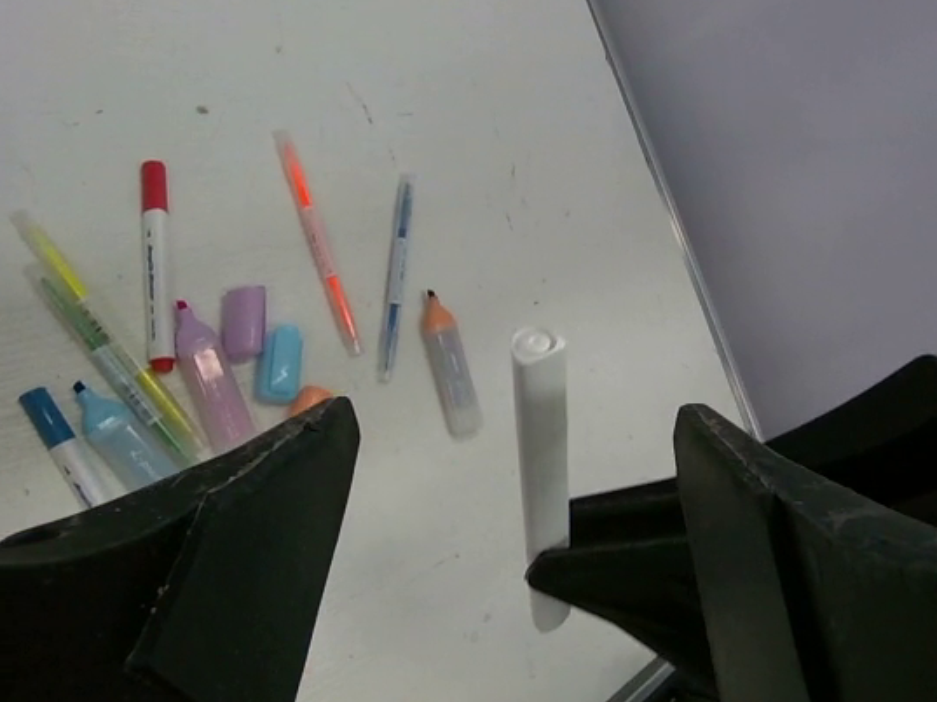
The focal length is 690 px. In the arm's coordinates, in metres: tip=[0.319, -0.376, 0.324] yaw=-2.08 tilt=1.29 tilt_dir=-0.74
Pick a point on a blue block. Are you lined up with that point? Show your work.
Blue block: at (280, 364)
Going straight down, the gripper lands at: (196, 507)
Error right in the picture ≈ 0.030 m
Error up in the picture ≈ 0.083 m
Picture right, in the arm's axes = (cos(yaw), sin(yaw)) = (cos(-2.08), sin(-2.08)) = (-0.487, -0.873)
Picture up, in the arm's axes = (-sin(yaw), cos(yaw)) = (0.873, -0.487)
Move = error right · picture right + error up · picture up = 0.030 · (-0.487, -0.873) + 0.083 · (0.873, -0.487) = (0.058, -0.067) m
Goal = tip + move = (0.319, -0.376) + (0.058, -0.067) = (0.377, -0.443) m
Distance to move = √(0.058² + (-0.067)²) = 0.089 m
Lined up (within 0.02 m)? 0.089 ≥ 0.02, so no
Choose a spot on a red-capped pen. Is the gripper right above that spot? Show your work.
Red-capped pen: at (156, 264)
Going straight down, the gripper lands at: (196, 507)
Error right in the picture ≈ -0.043 m
Error up in the picture ≈ 0.129 m
Picture right, in the arm's axes = (cos(yaw), sin(yaw)) = (cos(-2.08), sin(-2.08)) = (-0.487, -0.873)
Picture up, in the arm's axes = (-sin(yaw), cos(yaw)) = (0.873, -0.487)
Move = error right · picture right + error up · picture up = -0.043 · (-0.487, -0.873) + 0.129 · (0.873, -0.487) = (0.134, -0.025) m
Goal = tip + move = (0.319, -0.376) + (0.134, -0.025) = (0.453, -0.401) m
Distance to move = √(0.134² + (-0.025)²) = 0.136 m
Lined up (within 0.02 m)? 0.136 ≥ 0.02, so no
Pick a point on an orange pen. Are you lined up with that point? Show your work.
Orange pen: at (316, 247)
Going straight down, the gripper lands at: (196, 507)
Error right in the picture ≈ 0.044 m
Error up in the picture ≈ 0.167 m
Picture right, in the arm's axes = (cos(yaw), sin(yaw)) = (cos(-2.08), sin(-2.08)) = (-0.487, -0.873)
Picture up, in the arm's axes = (-sin(yaw), cos(yaw)) = (0.873, -0.487)
Move = error right · picture right + error up · picture up = 0.044 · (-0.487, -0.873) + 0.167 · (0.873, -0.487) = (0.124, -0.120) m
Goal = tip + move = (0.319, -0.376) + (0.124, -0.120) = (0.443, -0.496) m
Distance to move = √(0.124² + (-0.120)²) = 0.173 m
Lined up (within 0.02 m)? 0.173 ≥ 0.02, so no
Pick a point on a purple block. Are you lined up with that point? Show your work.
Purple block: at (245, 320)
Going straight down, the gripper lands at: (196, 507)
Error right in the picture ≈ 0.006 m
Error up in the picture ≈ 0.105 m
Picture right, in the arm's axes = (cos(yaw), sin(yaw)) = (cos(-2.08), sin(-2.08)) = (-0.487, -0.873)
Picture up, in the arm's axes = (-sin(yaw), cos(yaw)) = (0.873, -0.487)
Move = error right · picture right + error up · picture up = 0.006 · (-0.487, -0.873) + 0.105 · (0.873, -0.487) = (0.089, -0.056) m
Goal = tip + move = (0.319, -0.376) + (0.089, -0.056) = (0.408, -0.432) m
Distance to move = √(0.089² + (-0.056)²) = 0.105 m
Lined up (within 0.02 m)? 0.105 ≥ 0.02, so no
